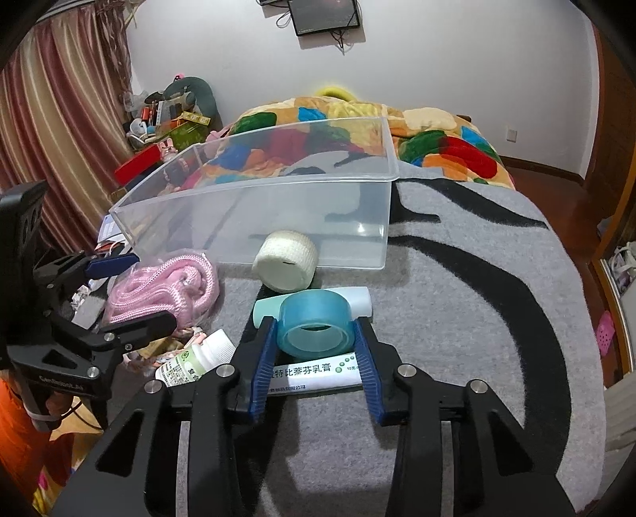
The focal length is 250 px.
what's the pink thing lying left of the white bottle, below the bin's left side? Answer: A bundle of pink cord
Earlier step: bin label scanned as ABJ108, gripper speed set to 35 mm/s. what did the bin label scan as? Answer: ABJ108
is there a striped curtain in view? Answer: Yes, there's a striped curtain hanging at the left.
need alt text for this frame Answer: A black gripper reaches toward tape, a bottle, cord and other small items beside a clear plastic bin on a grey and black cloth.
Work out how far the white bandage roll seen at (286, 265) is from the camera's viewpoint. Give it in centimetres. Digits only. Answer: 14.5
